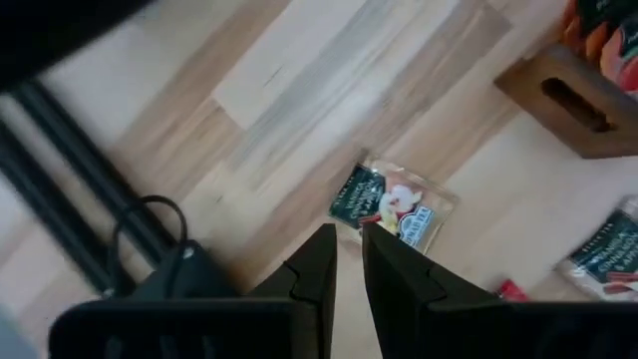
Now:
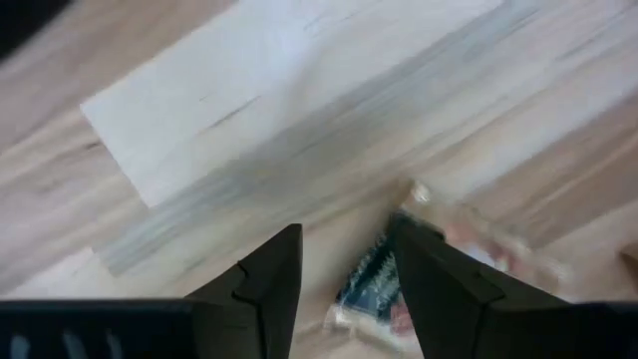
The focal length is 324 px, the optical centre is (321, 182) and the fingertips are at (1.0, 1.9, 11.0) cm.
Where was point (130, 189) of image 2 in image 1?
[234, 124]
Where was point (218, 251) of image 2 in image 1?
[281, 143]
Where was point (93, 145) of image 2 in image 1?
[217, 109]
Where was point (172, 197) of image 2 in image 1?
[255, 122]
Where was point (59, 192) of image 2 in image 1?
[206, 136]
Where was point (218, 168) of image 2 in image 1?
[274, 101]
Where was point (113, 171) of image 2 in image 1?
[226, 118]
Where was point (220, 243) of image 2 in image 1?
[281, 138]
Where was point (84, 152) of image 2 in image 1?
[214, 113]
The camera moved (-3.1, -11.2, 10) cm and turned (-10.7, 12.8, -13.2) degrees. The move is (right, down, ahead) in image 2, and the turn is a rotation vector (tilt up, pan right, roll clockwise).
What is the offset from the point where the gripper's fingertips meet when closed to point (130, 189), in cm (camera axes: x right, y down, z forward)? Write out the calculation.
Same point in image 1: (234, 124)
Lens distortion: small
Without the rotation = (234, 124) rotated by (10.7, -12.8, 13.2) degrees = (168, 20)
Shift in y = 20 - 189 = -169 px
Pixels from centre = 20 - 182 = -162 px
Depth = (focal length × move down - pixels from centre × move ahead) / shift = (324 × (-11.2) - (-162) × 10) / (-169) = (-3628.8 - (-1620)) / (-169) = -2008.8 / (-169) = 11.9 cm
Right of the camera = (x - centre x) × depth / focal length = (130 - 321) × 11.9 / 324 = -7.0 cm
Down from the camera = (y - centre y) × depth / focal length = (189 - 182) × 11.9 / 324 = 0.3 cm
Offset = (right, down, depth) - fingertips = (-7.0, 0.3, 11.9) - (1.0, 1.9, 11.0) = (-8.0, -1.6, 0.9) cm
Between the fingers? no
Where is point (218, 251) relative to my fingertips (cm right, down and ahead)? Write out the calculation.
Same point in image 1: (281, 143)
Lens distortion: small
Without the rotation = (281, 143) rotated by (10.7, -12.8, 13.2) degrees = (220, 58)
Shift in y = 58 - 251 = -193 px
Pixels from centre = 58 - 182 = -124 px
Depth = (focal length × move down - pixels from centre × move ahead) / shift = (324 × (-11.2) - (-124) × 10) / (-193) = (-3628.8 - (-1240)) / (-193) = -2388.8 / (-193) = 12.4 cm
Right of the camera = (x - centre x) × depth / focal length = (218 - 321) × 12.4 / 324 = -3.9 cm
Down from the camera = (y - centre y) × depth / focal length = (251 - 182) × 12.4 / 324 = 2.6 cm
Offset = (right, down, depth) - fingertips = (-3.9, 2.6, 12.4) - (1.0, 1.9, 11.0) = (-4.9, 0.7, 1.4) cm
Between the fingers? maybe
